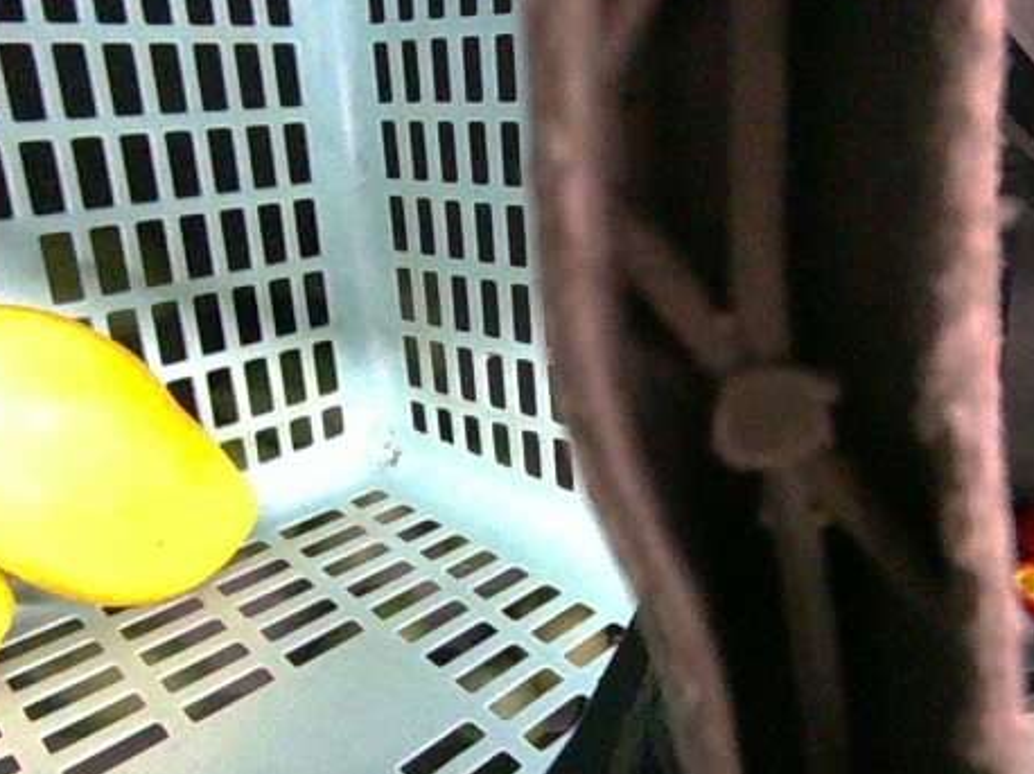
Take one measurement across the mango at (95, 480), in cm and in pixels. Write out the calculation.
True span ≈ 7.3 cm
Opposite edges: (95, 330), (95, 603)
Span in the image = 603 - 330 = 273 px
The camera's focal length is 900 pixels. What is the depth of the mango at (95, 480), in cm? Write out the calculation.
Distance = focal length · true span / span in the image = 900 · 7.3 / 273 = 24.1 cm
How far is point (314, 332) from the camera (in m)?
0.33
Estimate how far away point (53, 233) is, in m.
0.27
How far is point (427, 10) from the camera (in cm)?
29.7
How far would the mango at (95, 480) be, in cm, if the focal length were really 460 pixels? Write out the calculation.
Distance = focal length · true span / span in the image = 460 · 7.3 / 273 = 12.3 cm
